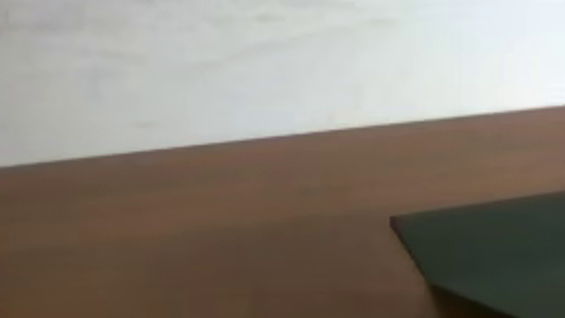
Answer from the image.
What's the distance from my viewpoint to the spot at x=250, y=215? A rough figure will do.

51 centimeters.

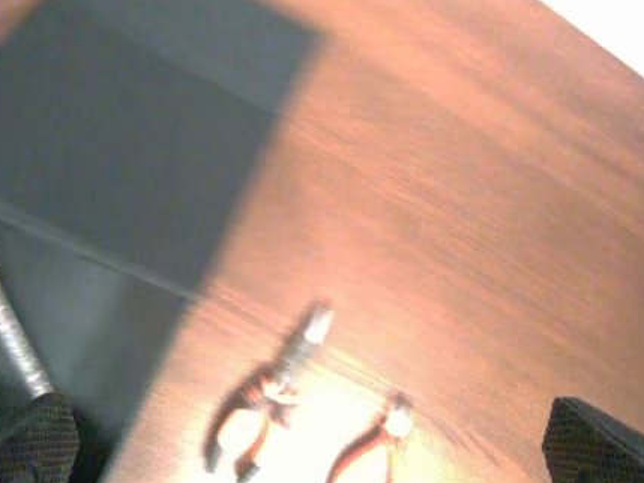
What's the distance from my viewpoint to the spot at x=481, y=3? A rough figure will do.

46 centimeters.

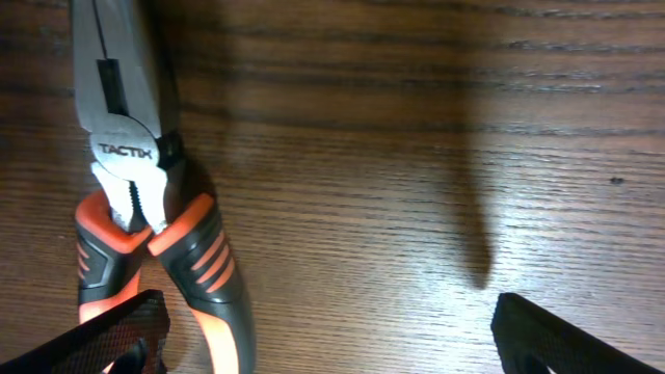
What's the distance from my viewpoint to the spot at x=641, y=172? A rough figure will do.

8 centimeters.

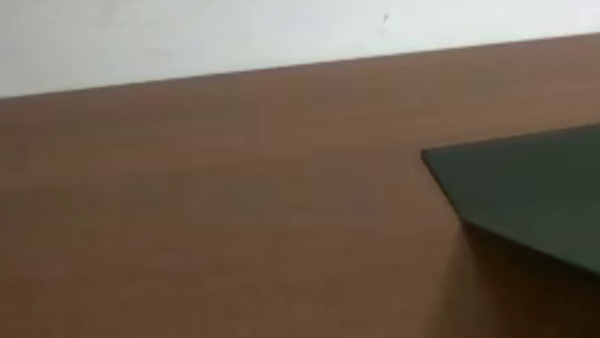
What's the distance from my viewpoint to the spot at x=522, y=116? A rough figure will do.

52 centimeters.

